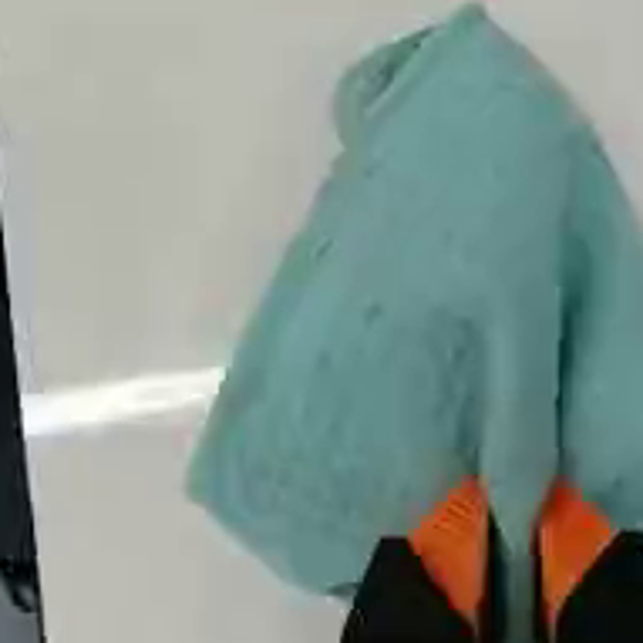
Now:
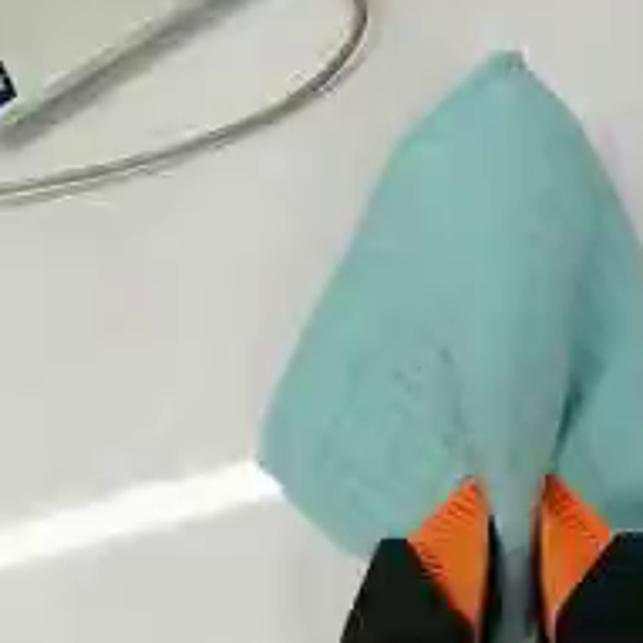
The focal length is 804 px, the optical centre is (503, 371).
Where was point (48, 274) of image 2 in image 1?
out of view
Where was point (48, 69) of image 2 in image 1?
out of view
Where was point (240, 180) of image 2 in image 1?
out of view
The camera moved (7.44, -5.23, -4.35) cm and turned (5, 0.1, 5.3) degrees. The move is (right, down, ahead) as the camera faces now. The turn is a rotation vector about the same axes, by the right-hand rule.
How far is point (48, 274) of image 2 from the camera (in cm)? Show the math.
In image 1: out of view, so can't triangulate
Estimated depth ≈ 29.4 cm
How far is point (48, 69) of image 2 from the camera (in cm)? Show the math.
In image 1: out of view, so can't triangulate
Estimated depth ≈ 29.8 cm
